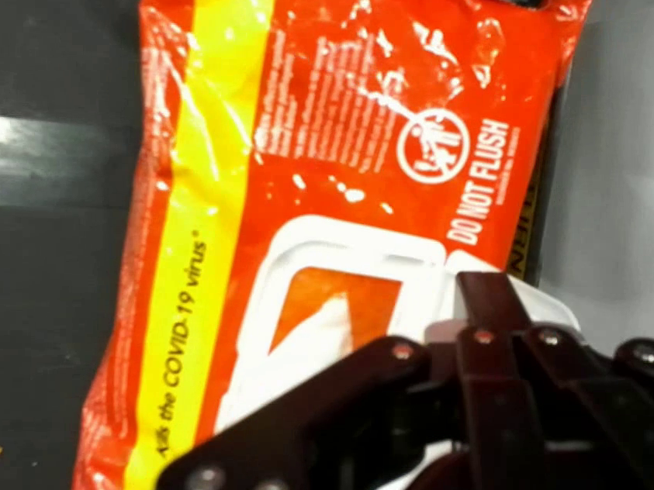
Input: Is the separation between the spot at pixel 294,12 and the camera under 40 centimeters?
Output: Yes
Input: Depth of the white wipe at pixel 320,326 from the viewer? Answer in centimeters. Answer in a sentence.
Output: The white wipe at pixel 320,326 sits 18.4 centimeters from the camera.
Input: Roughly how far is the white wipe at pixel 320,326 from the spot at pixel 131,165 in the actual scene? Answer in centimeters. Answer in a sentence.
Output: The distance separating the white wipe at pixel 320,326 and the spot at pixel 131,165 is roughly 9.7 centimeters.
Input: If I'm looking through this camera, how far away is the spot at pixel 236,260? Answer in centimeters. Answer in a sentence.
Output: In this image, the depth of the spot at pixel 236,260 is roughly 17.8 centimeters.
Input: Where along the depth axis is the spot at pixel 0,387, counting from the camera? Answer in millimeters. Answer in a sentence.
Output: Seen from the camera, the spot at pixel 0,387 lies at a depth of 235 millimeters.
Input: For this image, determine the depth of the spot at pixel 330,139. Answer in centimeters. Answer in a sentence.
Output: The camera sees the spot at pixel 330,139 at a depth of 17.7 centimeters.
